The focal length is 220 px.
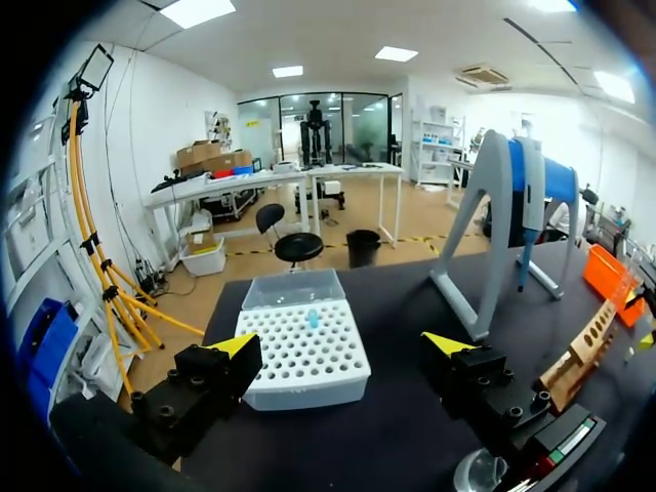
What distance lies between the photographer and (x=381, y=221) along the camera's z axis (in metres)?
2.588

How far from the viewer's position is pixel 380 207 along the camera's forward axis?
7.474 ft

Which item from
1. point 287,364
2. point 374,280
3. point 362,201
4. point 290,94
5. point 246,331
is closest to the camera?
point 287,364

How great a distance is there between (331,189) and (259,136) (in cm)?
340.3

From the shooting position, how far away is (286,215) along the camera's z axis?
289.1 cm

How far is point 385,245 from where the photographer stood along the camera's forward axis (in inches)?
82.29

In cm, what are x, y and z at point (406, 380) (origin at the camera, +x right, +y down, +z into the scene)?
(8.0, 14.7, 21.9)

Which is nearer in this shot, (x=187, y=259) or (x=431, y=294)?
(x=431, y=294)

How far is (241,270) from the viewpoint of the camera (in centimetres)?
176.8

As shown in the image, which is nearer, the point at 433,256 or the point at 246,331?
the point at 246,331

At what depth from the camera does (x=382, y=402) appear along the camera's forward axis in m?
0.198

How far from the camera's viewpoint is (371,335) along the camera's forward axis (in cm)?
28.2

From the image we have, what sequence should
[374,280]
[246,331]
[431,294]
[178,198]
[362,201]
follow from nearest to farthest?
1. [246,331]
2. [431,294]
3. [374,280]
4. [178,198]
5. [362,201]

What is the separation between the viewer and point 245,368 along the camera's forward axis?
8.5 centimetres

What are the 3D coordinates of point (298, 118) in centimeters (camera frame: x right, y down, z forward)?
(-102.3, -353.3, 468.6)

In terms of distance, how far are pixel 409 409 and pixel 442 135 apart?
5.055 metres

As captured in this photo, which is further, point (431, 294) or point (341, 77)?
point (341, 77)

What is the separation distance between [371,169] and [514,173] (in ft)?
5.100

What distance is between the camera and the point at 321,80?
401.9cm

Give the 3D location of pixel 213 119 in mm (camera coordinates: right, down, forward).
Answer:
(-2343, -2573, 2973)

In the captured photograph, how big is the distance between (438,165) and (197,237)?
450.4 cm

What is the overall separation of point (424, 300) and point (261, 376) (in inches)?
10.76

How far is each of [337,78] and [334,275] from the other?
5.557m
